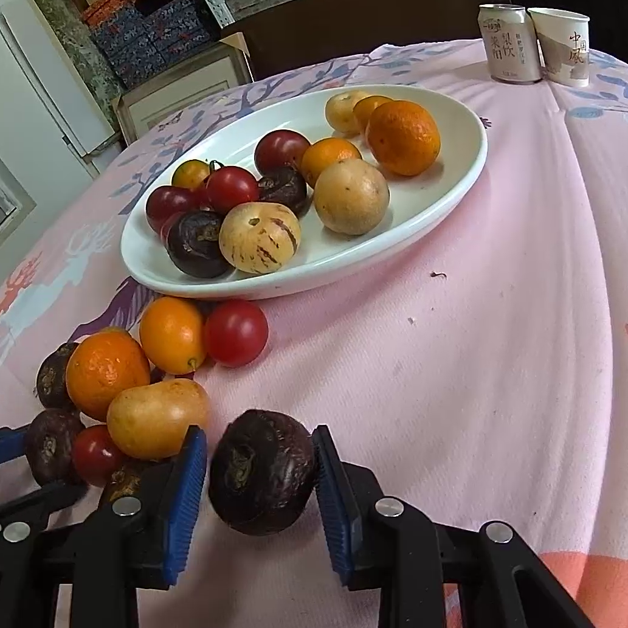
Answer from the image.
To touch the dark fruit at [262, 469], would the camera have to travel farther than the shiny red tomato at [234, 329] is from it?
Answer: no
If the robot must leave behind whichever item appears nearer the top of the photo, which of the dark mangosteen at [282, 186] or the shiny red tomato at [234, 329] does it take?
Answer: the shiny red tomato
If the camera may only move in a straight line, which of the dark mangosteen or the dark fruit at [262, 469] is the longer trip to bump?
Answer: the dark mangosteen
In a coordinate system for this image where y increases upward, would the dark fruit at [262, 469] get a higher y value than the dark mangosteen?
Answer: no
